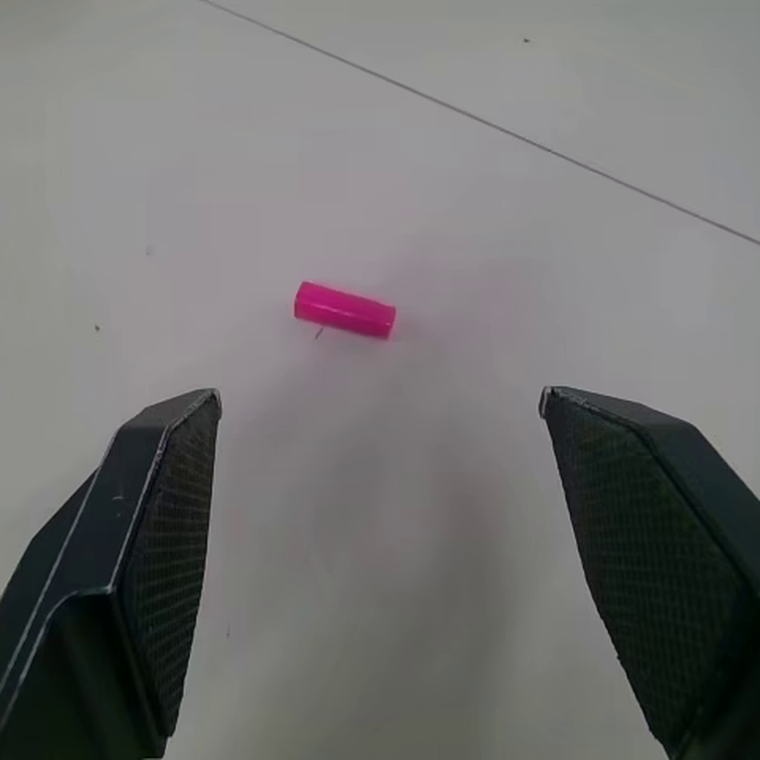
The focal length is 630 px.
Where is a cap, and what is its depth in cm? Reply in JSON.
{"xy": [345, 311], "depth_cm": 17.5}
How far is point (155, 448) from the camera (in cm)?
7.2
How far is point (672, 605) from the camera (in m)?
0.066
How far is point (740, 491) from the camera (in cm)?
6.5
